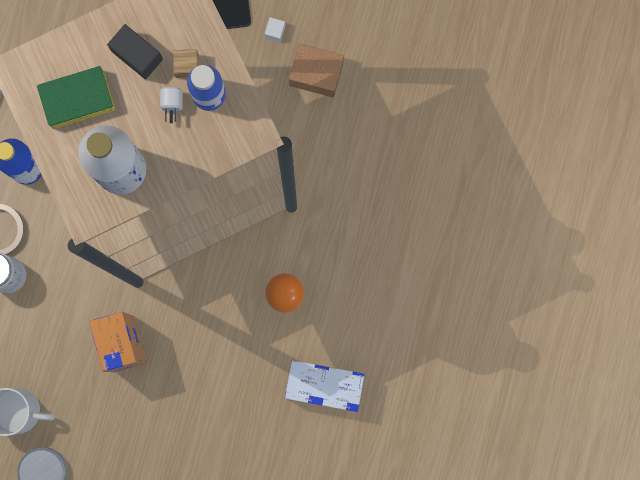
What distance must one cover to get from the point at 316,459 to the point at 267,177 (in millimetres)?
646

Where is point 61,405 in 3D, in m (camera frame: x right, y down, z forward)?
(-0.470, 0.301, 2.572)

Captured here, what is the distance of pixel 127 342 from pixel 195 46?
0.67 m

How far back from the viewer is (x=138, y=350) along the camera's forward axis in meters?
2.50

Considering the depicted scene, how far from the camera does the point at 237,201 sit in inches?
93.48

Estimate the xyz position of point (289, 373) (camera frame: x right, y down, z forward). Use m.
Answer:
(-0.054, 0.236, 2.505)

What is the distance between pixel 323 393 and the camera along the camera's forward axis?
8.208 feet

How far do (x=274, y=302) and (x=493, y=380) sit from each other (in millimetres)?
425

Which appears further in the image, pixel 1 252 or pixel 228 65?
pixel 1 252

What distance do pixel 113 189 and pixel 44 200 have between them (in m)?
0.77

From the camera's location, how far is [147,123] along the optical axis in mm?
1932

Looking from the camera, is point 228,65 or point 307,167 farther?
point 307,167

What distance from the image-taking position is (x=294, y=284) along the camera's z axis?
8.320 ft

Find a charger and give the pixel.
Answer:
(171, 101)

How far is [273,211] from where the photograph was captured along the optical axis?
259.9 centimetres

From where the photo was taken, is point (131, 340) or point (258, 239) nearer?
point (131, 340)

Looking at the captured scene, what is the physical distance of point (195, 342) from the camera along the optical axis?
2.58 metres

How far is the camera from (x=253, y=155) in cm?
192.8

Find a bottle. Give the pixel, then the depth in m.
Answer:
(112, 159), 1.756 m
